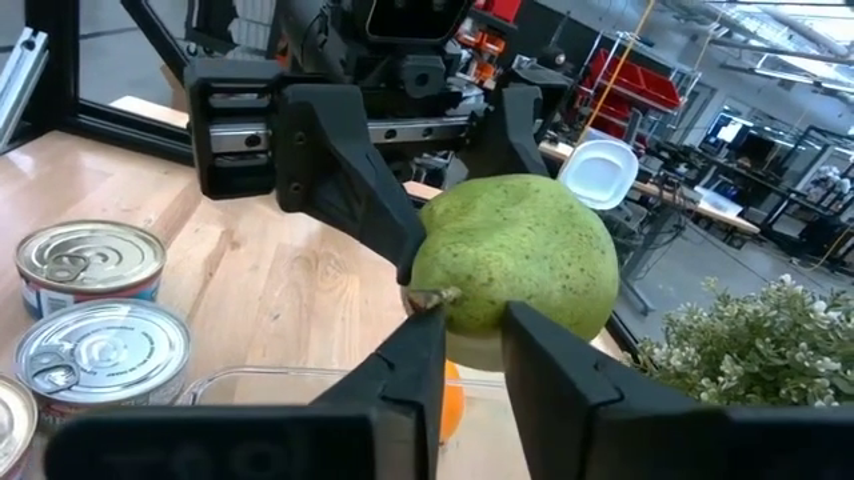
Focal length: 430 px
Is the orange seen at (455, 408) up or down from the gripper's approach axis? Down.
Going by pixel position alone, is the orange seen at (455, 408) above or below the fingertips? Below.
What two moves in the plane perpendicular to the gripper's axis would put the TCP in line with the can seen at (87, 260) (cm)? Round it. 25 centimetres left and 6 centimetres down.
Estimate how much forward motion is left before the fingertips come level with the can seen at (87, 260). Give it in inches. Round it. 7 inches.
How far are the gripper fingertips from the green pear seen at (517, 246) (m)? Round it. 0.03 metres.
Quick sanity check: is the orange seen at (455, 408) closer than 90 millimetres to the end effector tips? No.
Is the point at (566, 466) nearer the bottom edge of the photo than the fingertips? Yes.
